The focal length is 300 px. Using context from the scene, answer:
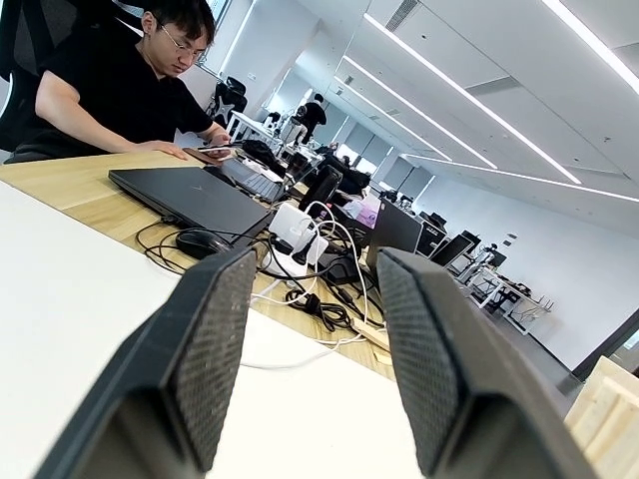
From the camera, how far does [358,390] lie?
40.7 centimetres

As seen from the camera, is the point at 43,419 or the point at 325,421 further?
the point at 325,421

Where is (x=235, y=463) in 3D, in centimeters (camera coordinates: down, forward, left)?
(17.2, 24.1, 6.5)

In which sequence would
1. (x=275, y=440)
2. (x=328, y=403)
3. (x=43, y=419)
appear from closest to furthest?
(x=43, y=419) < (x=275, y=440) < (x=328, y=403)

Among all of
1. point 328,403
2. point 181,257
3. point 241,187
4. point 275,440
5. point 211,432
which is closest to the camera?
point 211,432

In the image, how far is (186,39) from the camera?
2.978ft

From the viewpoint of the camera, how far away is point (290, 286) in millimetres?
557

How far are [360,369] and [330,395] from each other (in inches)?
3.84

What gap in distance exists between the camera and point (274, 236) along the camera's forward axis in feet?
2.163

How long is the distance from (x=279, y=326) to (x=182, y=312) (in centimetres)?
38.3

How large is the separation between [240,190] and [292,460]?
2.598 ft

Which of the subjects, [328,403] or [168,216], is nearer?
[328,403]

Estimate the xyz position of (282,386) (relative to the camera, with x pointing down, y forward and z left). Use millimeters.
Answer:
(156, 336, 39)

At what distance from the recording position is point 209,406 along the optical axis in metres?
0.065

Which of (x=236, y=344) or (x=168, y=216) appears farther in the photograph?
(x=168, y=216)

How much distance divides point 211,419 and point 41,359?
0.249m

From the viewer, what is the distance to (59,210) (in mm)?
388

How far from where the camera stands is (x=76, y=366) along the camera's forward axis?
23.7 cm

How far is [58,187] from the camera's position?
1.416 ft

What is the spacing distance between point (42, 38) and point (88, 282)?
3.061 ft

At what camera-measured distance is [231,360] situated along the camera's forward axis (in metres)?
0.077

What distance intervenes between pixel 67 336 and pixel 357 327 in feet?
1.388

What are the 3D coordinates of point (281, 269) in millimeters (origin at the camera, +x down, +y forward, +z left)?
(44, 574, 70)
